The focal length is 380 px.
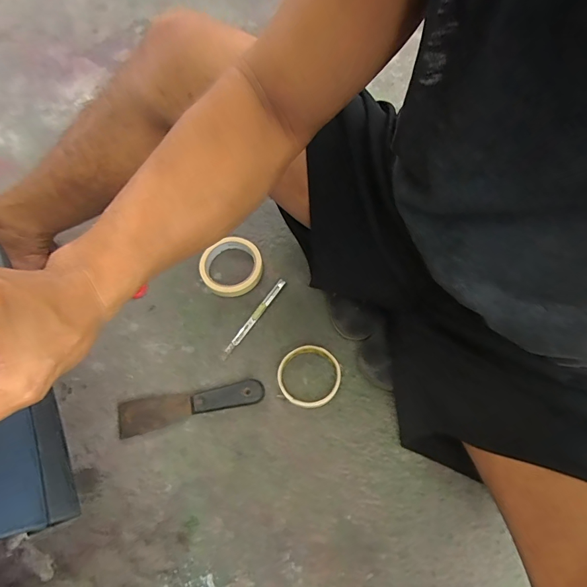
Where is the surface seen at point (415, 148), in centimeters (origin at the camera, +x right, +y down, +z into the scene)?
(9.6, -11.4, 30.2)

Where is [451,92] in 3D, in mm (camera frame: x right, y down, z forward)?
(100, -126, 242)

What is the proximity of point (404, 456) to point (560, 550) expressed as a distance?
0.217 meters

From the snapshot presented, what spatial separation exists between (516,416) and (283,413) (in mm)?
281

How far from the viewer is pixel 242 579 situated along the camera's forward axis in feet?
1.467

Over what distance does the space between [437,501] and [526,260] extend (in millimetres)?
343

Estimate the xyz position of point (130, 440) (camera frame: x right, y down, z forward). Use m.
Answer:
(-0.218, 0.197, 0.515)

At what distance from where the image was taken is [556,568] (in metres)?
0.283

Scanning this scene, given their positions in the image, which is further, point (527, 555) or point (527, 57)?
point (527, 555)

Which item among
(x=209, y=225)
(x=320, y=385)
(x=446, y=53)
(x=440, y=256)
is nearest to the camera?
(x=446, y=53)

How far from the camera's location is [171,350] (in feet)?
1.851

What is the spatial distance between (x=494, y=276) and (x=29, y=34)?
42.71 inches

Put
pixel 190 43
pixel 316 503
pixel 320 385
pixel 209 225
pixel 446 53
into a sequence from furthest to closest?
1. pixel 320 385
2. pixel 316 503
3. pixel 190 43
4. pixel 209 225
5. pixel 446 53

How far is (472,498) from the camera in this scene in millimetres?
474

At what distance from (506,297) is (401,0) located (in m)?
0.217

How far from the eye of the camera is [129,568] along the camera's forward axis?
0.458 m

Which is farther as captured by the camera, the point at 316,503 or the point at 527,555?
the point at 316,503

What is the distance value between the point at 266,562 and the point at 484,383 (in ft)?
1.072

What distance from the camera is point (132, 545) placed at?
0.467 metres

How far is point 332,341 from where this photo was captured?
0.566 metres

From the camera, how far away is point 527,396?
356 mm

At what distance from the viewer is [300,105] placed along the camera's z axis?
28.9cm

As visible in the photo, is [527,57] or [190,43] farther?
[190,43]
